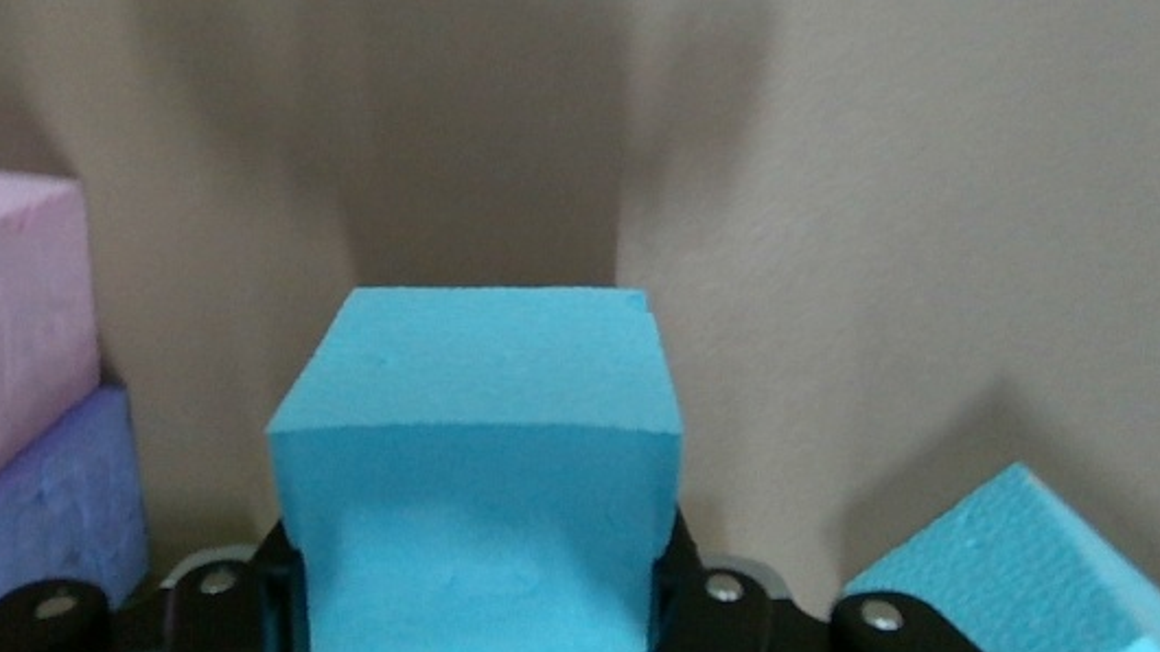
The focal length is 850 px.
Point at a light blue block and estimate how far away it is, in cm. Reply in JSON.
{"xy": [478, 438], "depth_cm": 11.9}
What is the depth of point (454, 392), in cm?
12.7
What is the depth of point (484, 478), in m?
0.120
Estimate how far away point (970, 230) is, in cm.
19.7
